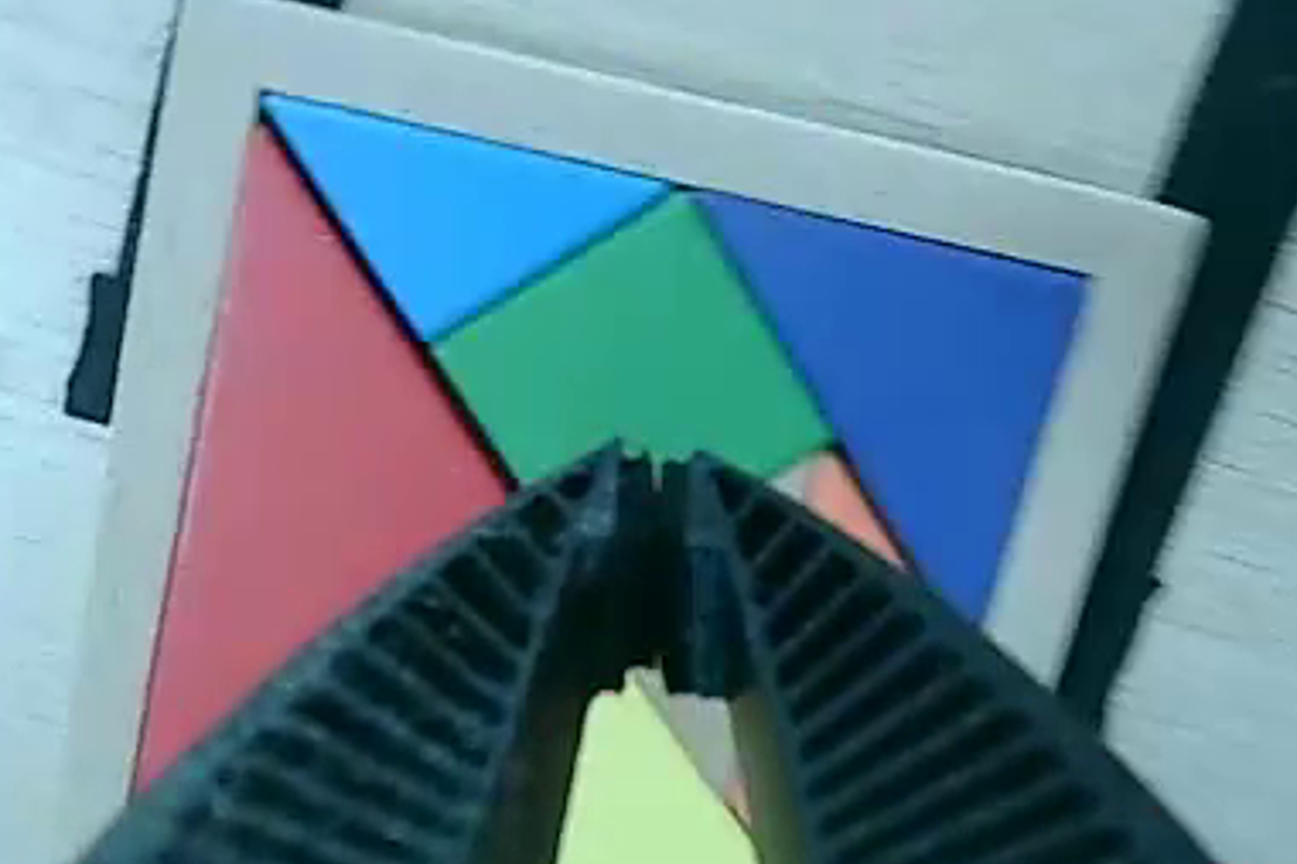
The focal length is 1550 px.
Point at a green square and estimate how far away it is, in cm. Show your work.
Pixel: (636, 346)
Opposite edges: (510, 466), (758, 315)
Apparent size = √((758 − 510)² + (466 − 315)²) = 290 px
Real size ≈ 3.6 cm
Distance = focal length × real size ÷ apparent size = 1550 × 3.6 ÷ 290 = 19.2 cm
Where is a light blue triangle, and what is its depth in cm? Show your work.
Pixel: (455, 220)
Opposite edges: (422, 334), (466, 138)
Apparent size = √((466 − 422)² + (334 − 138)²) = 201 px
Real size ≈ 2.4 cm
Distance = focal length × real size ÷ apparent size = 1550 × 2.4 ÷ 201 = 18.5 cm
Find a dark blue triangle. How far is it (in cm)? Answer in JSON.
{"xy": [926, 346], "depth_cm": 18.5}
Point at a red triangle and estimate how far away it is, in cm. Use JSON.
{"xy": [336, 469], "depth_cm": 19.2}
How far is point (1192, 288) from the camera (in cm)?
19.0
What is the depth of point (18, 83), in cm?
18.9
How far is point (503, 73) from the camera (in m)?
0.184
